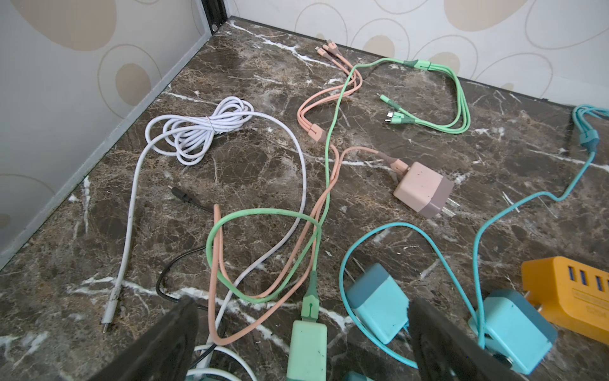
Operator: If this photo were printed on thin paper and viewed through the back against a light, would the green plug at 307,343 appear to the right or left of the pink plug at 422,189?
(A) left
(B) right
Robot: (B)
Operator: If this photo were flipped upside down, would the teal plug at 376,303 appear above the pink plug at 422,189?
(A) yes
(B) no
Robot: (A)
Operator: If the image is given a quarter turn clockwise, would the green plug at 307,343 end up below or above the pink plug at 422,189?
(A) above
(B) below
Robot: (A)
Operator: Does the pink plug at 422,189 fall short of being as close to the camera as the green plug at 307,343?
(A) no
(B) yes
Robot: (B)
